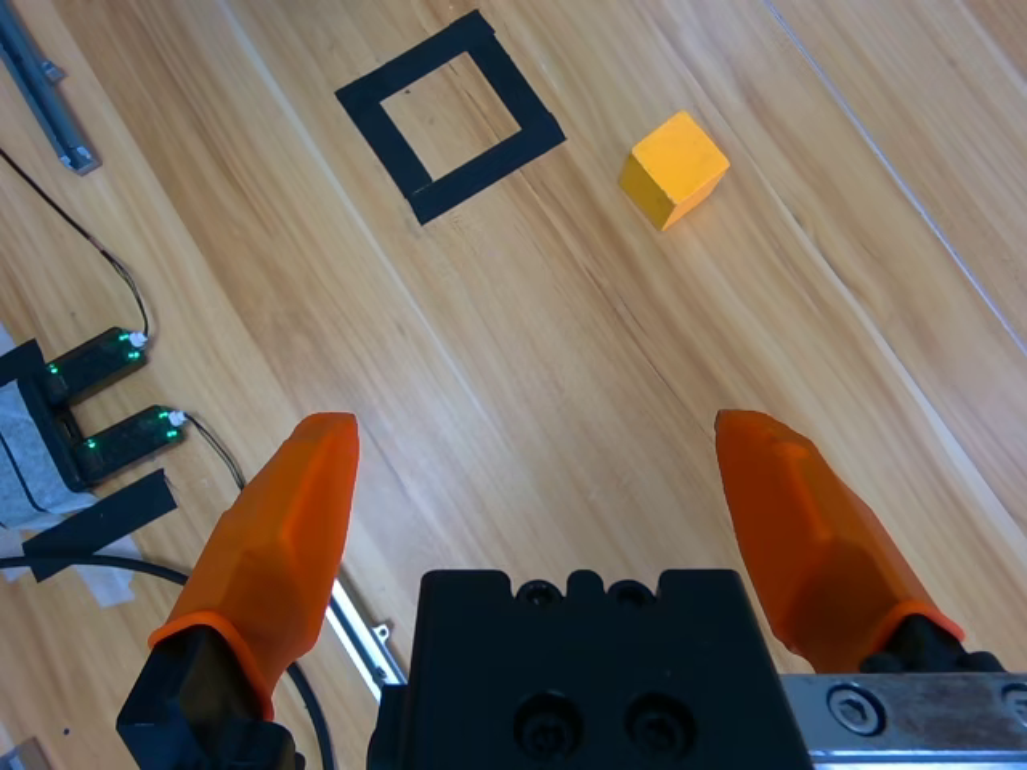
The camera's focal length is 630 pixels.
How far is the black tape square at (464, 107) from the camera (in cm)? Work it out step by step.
Real size ≈ 10.1 cm
Endpoints: (379, 158), (520, 74)
Apparent size = √((520 − 379)² + (158 − 74)²) = 164 px
Depth = focal length × real size ÷ apparent size = 630 × 10.1 ÷ 164 = 38.8 cm
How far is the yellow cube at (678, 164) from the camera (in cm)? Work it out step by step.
Real size ≈ 5.0 cm
Endpoints: (636, 201), (709, 138)
Apparent size = √((709 − 636)² + (201 − 138)²) = 96 px
Depth = focal length × real size ÷ apparent size = 630 × 5.0 ÷ 96 = 32.8 cm
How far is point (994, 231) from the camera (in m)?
0.370
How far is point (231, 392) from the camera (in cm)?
36.3
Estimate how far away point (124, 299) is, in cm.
36.9
